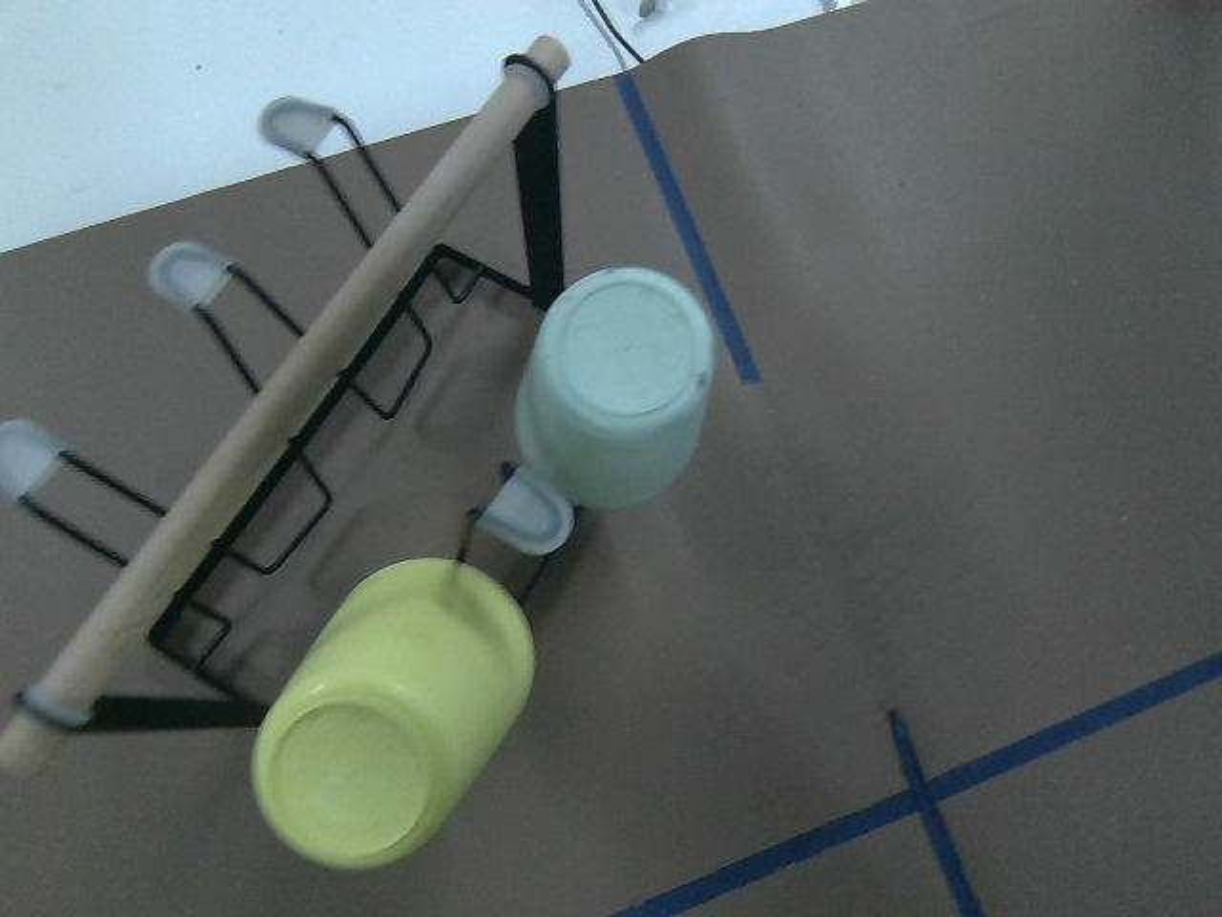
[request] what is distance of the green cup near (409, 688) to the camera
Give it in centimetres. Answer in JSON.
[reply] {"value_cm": 25.5}
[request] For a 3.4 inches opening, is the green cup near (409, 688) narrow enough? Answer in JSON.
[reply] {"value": true}
